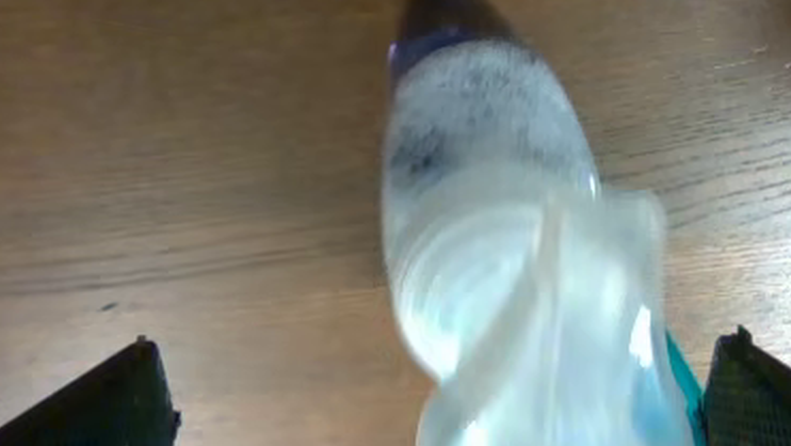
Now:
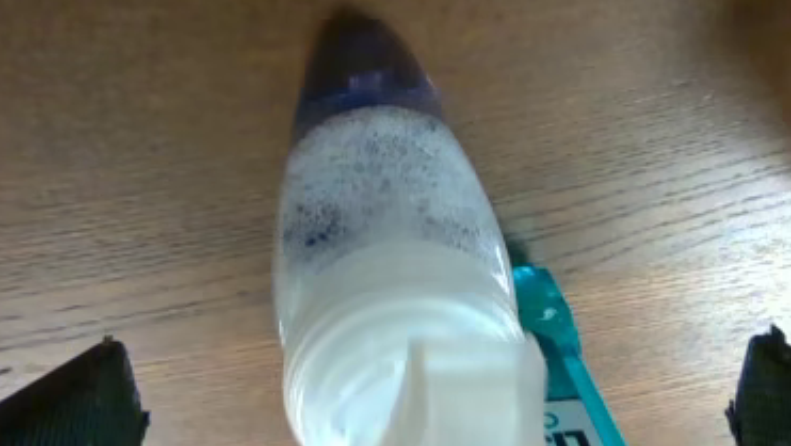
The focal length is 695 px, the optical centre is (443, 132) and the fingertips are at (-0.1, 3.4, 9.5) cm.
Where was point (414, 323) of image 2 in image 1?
[517, 230]
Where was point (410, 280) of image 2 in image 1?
[511, 195]
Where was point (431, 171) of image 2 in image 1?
[530, 101]
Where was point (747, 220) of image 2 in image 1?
out of view
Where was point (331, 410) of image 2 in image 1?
[441, 307]
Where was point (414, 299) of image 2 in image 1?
[515, 209]
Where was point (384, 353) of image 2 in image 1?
[492, 252]
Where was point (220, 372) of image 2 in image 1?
[301, 320]
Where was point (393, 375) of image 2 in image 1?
[500, 272]
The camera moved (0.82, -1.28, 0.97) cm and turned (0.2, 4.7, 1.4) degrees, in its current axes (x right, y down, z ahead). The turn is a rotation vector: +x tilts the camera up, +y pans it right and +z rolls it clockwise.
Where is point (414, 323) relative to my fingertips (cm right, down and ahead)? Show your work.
Same point in image 1: (517, 230)
Lens distortion: small
With the camera's turn undone = (517, 230) rotated by (-0.2, -4.7, -1.4) degrees = (462, 231)
Disparity in y = 231 - 323 = -92 px
Pixels from centre = 231 - 132 = 99 px
Depth = (focal length × move down - pixels from centre × move ahead) / disparity = (695 × (-1.28) - 99 × 0.97) / (-92) = (-889.6 - 96.03) / (-92) = -985.63 / (-92) = 10.7 cm
Right of the camera = (x - centre x) × depth / focal length = (414 - 443) × 10.7 / 695 = -0.4 cm
Down from the camera = (y - centre y) × depth / focal length = (323 - 132) × 10.7 / 695 = 2.9 cm
Offset = (right, down, depth) - fingertips = (-0.4, 2.9, 10.7) - (-0.1, 3.4, 9.5) = (-0.3, -0.5, 1.2) cm
Between the fingers? maybe
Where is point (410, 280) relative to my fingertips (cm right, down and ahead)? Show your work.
Same point in image 1: (511, 195)
Lens distortion: small
With the camera's turn undone = (511, 195) rotated by (-0.2, -4.7, -1.4) degrees = (455, 196)
Disparity in y = 196 - 280 = -84 px
Pixels from centre = 196 - 132 = 64 px
Depth = (focal length × move down - pixels from centre × move ahead) / disparity = (695 × (-1.28) - 64 × 0.97) / (-84) = (-889.6 - 62.08) / (-84) = -951.68 / (-84) = 11.3 cm
Right of the camera = (x - centre x) × depth / focal length = (410 - 443) × 11.3 / 695 = -0.5 cm
Down from the camera = (y - centre y) × depth / focal length = (280 - 132) × 11.3 / 695 = 2.4 cm
Offset = (right, down, depth) - fingertips = (-0.5, 2.4, 11.3) - (-0.1, 3.4, 9.5) = (-0.4, -1.0, 1.8) cm
Between the fingers? no
